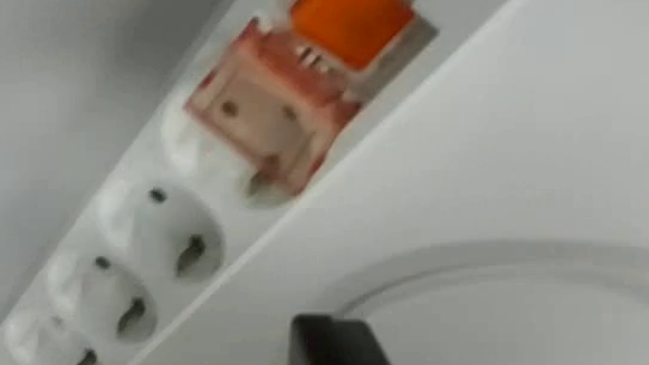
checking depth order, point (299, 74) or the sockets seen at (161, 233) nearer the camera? Point (299, 74)
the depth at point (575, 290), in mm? 269 mm
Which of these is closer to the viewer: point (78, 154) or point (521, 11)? Point (521, 11)
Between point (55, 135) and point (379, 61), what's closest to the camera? Point (379, 61)
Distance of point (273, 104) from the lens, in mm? 225 mm
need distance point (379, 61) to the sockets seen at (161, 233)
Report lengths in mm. 94 mm
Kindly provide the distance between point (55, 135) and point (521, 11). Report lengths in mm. 156 mm
